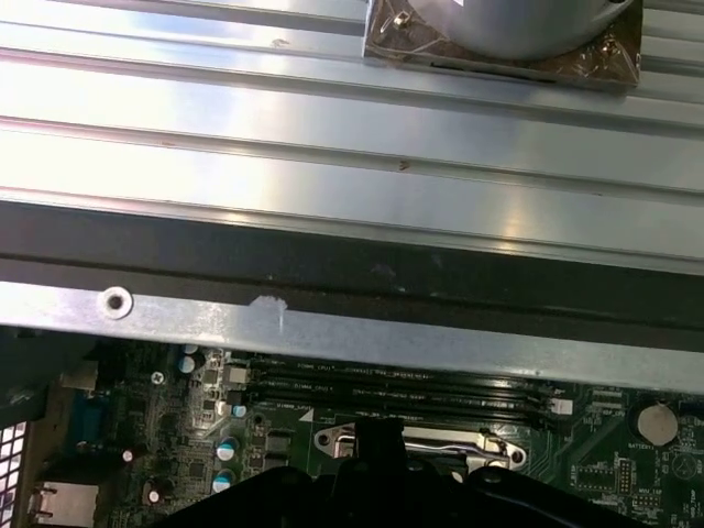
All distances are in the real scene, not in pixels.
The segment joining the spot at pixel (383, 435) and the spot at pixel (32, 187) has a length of 23.2 cm.
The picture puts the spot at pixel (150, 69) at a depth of 24.6 cm.
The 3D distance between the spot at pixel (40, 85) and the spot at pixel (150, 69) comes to 6.1 cm.
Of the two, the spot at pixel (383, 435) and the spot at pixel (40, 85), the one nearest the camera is the spot at pixel (383, 435).
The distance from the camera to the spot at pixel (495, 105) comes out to 25.3 cm.
